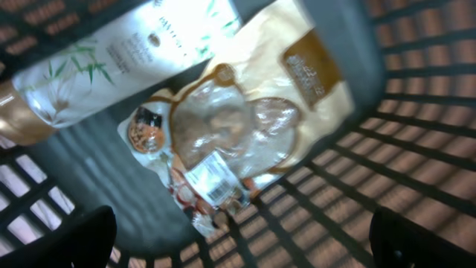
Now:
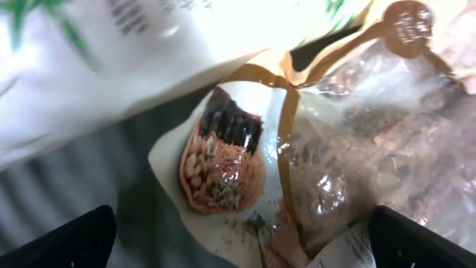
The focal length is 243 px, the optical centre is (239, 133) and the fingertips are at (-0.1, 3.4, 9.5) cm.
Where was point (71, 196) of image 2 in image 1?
[97, 134]
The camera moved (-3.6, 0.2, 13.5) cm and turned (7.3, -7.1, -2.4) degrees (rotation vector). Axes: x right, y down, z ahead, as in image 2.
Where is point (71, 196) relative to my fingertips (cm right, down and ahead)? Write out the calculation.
Same point in image 1: (97, 134)
Lens distortion: small
With the camera's turn undone = (97, 134) rotated by (-7.3, 7.1, 2.4) degrees = (134, 159)
Disparity in x = 134 − 71 = 63 px
Pixels from centre = 134 − 239 = -105 px
Depth = (focal length × move right − pixels from centre × move ahead) ÷ disparity = (243 × (-3.6) − (-105) × 13.5) ÷ 63 = (-874.8 − (-1417.5)) ÷ 63 = 542.7 ÷ 63 = 8.6 cm
Right of the camera = (x − centre x) × depth ÷ focal length = (71 − 239) × 8.6 ÷ 243 = -5.9 cm
Down from the camera = (y − centre y) × depth ÷ focal length = (196 − 133) × 8.6 ÷ 243 = 2.2 cm
Offset = (right, down, depth) − fingertips = (-5.9, 2.2, 8.6) − (-0.1, 3.4, 9.5) = (-5.8, -1.2, -0.9) cm
If I closed now, would that point be between the fingertips? no
